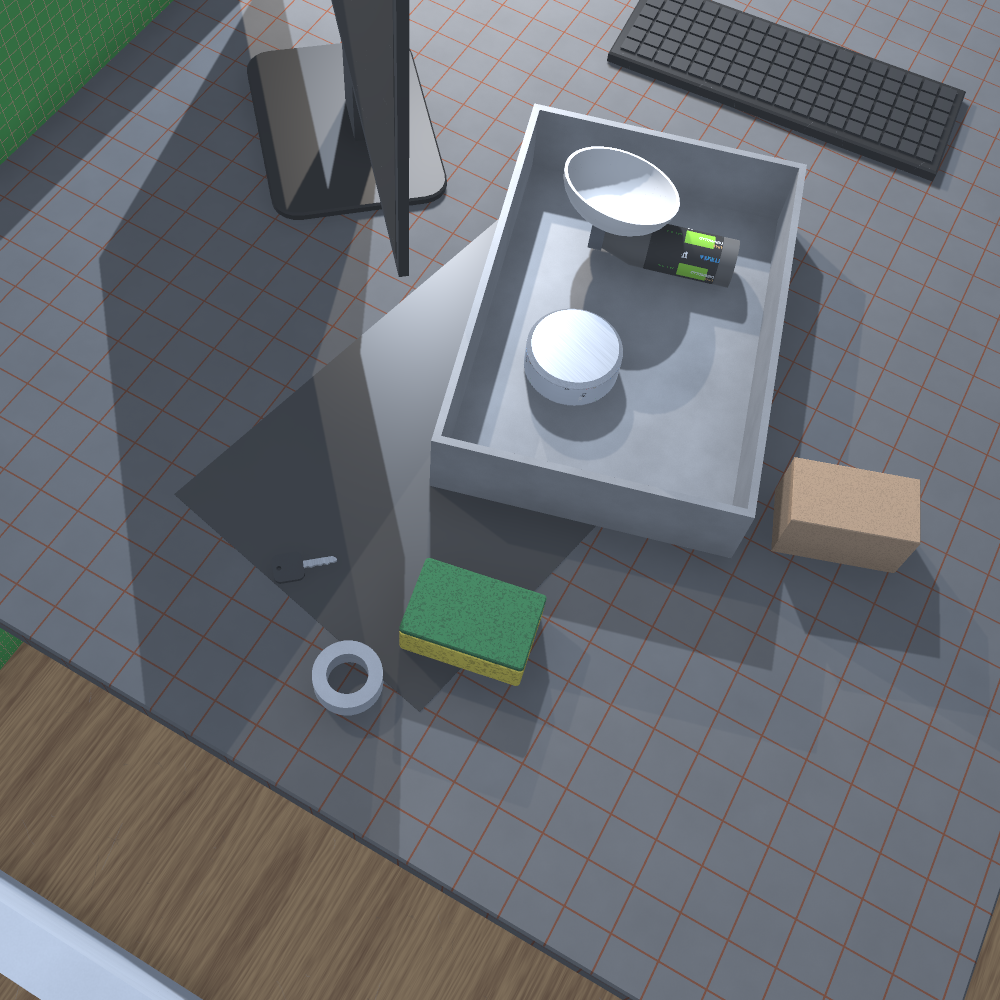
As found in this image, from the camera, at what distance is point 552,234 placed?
1.127 metres

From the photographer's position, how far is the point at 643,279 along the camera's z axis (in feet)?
3.641

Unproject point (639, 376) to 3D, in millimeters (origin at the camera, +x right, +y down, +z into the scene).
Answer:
(125, -111, 1059)

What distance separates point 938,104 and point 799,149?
16.0cm

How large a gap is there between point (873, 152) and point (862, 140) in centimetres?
1.7

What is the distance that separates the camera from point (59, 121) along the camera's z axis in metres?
1.155

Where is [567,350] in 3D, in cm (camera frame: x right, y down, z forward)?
(5.9, -13.0, 102.4)

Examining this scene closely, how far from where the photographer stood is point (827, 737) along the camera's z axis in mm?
919

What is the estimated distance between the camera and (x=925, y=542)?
100.5 centimetres

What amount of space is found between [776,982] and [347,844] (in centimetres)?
79.5

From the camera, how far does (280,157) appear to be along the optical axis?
114.0 centimetres

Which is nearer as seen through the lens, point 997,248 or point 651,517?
point 651,517

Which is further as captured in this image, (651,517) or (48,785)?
(48,785)

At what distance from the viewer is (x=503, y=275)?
110.0 cm

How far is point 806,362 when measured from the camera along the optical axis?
1084 mm

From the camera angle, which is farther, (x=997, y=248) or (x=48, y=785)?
(x=48, y=785)

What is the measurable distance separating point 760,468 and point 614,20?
0.603m
